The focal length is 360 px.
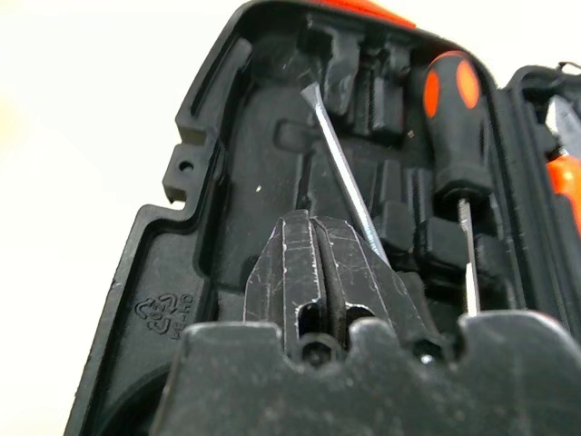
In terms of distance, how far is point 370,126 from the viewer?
175 millimetres

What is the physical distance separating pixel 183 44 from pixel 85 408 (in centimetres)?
17.7

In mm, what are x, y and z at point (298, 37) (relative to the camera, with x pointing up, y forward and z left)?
(95, 192, -6)

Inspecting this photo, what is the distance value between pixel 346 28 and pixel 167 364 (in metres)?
0.181

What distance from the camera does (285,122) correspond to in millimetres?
173

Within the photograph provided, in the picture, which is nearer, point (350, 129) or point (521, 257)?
point (521, 257)

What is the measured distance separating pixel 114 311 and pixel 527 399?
0.312 ft

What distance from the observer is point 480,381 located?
0.143ft

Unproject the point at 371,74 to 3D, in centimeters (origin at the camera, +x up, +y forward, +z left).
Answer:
(7.5, 19.2, -4.5)

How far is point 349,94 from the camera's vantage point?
0.171m

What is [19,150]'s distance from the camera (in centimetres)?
14.6

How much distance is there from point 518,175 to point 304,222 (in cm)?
11.8

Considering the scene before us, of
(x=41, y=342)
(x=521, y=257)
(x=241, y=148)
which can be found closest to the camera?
(x=41, y=342)

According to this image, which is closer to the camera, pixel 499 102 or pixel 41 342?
pixel 41 342

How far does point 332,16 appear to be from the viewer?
18.9 centimetres

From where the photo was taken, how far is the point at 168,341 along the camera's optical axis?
0.337 feet

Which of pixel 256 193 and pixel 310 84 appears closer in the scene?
pixel 256 193

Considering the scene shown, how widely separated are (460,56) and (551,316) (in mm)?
132

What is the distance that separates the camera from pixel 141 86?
0.174 metres

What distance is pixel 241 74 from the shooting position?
16.4 centimetres

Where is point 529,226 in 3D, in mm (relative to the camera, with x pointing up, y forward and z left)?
(-5, 142, -97)

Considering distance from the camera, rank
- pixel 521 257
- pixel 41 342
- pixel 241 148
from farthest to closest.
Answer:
pixel 241 148, pixel 521 257, pixel 41 342

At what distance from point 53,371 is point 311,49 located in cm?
18.3
